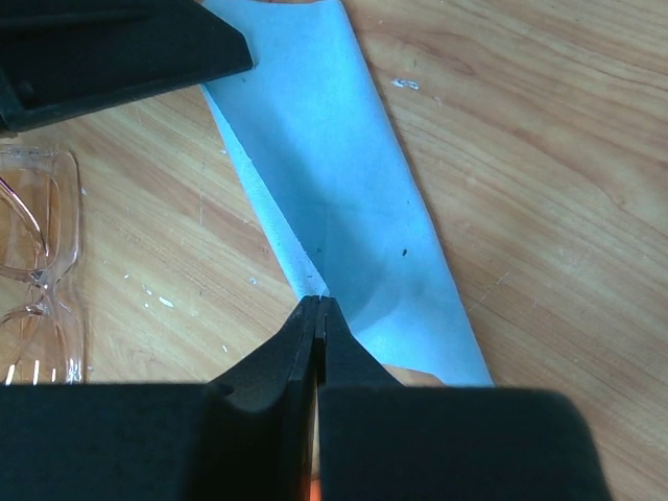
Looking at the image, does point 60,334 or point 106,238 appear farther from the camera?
point 60,334

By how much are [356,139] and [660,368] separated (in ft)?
0.417

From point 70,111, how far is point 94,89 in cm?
1.1

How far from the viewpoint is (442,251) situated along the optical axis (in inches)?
6.42

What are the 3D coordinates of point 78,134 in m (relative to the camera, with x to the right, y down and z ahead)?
(-0.125, -0.057, 0.218)

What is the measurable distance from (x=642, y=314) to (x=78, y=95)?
0.184 m

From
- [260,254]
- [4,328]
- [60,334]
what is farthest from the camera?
[4,328]

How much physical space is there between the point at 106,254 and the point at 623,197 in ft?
0.746

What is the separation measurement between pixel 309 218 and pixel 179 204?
0.072 meters

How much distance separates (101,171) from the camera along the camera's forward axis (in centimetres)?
21.8

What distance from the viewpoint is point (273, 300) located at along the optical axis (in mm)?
197

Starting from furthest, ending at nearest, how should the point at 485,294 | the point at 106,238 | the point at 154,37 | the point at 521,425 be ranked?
the point at 106,238 → the point at 485,294 → the point at 154,37 → the point at 521,425

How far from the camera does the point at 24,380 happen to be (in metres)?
0.278

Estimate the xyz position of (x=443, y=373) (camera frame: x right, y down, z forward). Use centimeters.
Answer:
(4.1, 4.6, 16.7)

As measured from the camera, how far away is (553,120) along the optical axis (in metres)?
0.140

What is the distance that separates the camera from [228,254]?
0.201 meters

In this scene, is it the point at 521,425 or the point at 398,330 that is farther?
the point at 398,330

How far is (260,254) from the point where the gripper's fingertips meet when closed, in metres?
0.055

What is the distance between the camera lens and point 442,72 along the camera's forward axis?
14.9 cm

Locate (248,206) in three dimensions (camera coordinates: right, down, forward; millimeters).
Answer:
(-36, -19, 191)

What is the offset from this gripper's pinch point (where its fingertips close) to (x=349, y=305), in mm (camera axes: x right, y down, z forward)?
(10, 2, 18)

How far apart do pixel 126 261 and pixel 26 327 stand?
0.288 feet

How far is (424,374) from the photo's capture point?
0.566 ft

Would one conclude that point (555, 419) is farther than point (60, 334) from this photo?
No

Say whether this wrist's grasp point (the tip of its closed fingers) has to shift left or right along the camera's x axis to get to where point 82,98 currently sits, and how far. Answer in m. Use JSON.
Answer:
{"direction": "left", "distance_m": 0.065}

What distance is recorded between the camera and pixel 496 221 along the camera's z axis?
0.505 ft

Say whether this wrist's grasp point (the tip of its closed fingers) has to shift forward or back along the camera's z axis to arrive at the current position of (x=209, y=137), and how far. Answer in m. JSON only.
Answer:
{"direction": "forward", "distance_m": 0.041}
